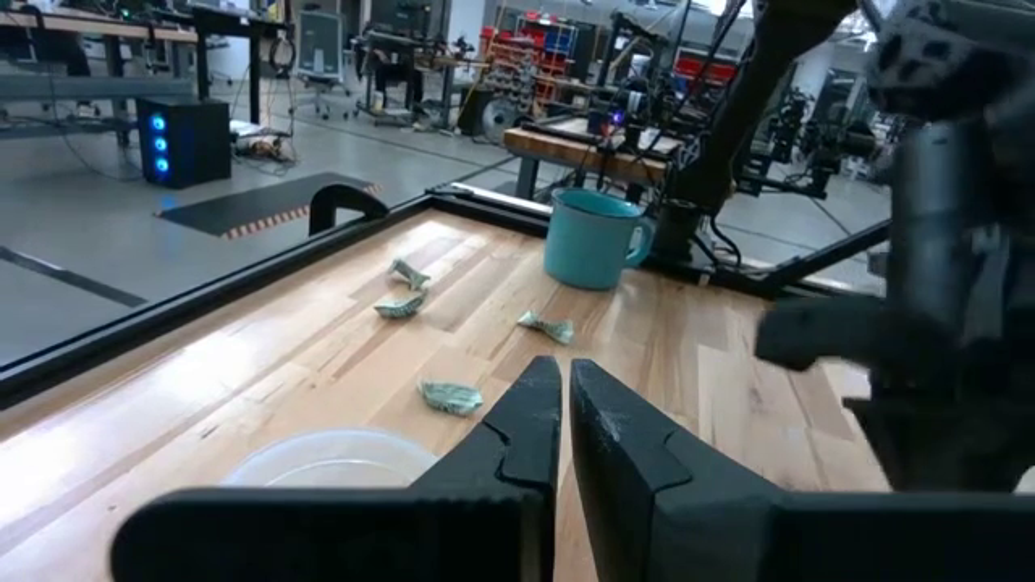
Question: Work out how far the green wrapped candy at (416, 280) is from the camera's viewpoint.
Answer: around 0.564 metres

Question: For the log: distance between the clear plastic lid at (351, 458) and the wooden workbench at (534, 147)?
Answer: around 1.223 metres

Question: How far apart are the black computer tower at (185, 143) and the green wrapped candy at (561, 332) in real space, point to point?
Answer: around 3.482 metres

